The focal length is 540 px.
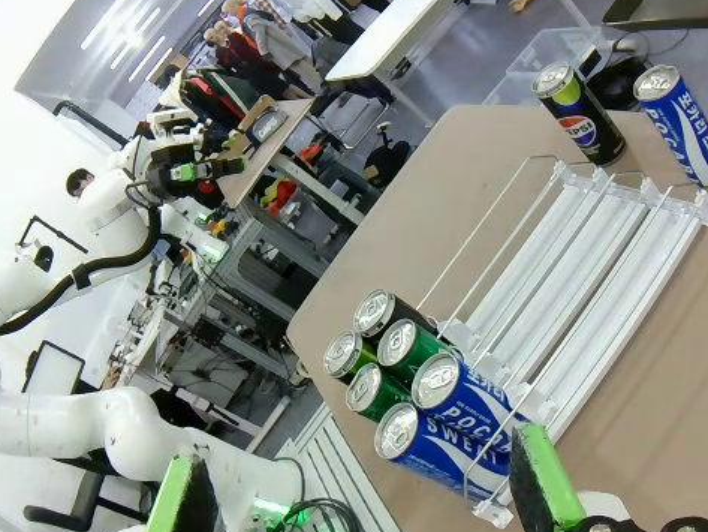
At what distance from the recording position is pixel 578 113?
1.908ft

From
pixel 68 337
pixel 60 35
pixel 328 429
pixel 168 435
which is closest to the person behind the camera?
pixel 168 435

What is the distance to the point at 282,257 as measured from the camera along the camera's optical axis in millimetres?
3165

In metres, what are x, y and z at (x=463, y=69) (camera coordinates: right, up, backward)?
(0.726, 1.353, -3.520)

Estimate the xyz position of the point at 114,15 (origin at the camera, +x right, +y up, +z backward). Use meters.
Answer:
(-2.180, 2.259, -4.232)

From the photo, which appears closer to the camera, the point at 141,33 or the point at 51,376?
the point at 51,376

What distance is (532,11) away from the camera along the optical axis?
3232mm

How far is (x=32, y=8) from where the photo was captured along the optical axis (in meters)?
3.426

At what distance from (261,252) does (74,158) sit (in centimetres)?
202.7

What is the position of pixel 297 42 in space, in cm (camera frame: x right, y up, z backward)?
(-55.0, 206.5, -475.3)

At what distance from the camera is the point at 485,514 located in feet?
1.516

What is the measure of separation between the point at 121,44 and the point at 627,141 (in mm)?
4977

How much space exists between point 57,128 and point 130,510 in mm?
2909

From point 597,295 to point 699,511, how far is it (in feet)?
0.835

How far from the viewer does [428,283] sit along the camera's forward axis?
800mm

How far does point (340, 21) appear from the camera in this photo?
420.6 centimetres

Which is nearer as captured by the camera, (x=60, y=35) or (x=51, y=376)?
(x=51, y=376)

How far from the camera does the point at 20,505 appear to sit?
2669 millimetres

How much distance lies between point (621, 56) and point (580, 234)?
2104mm

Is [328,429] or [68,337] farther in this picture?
[68,337]

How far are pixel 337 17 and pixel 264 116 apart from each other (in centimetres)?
196.9

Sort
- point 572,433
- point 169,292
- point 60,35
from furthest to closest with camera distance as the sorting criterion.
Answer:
point 60,35, point 169,292, point 572,433

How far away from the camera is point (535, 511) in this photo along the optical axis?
4.28 inches
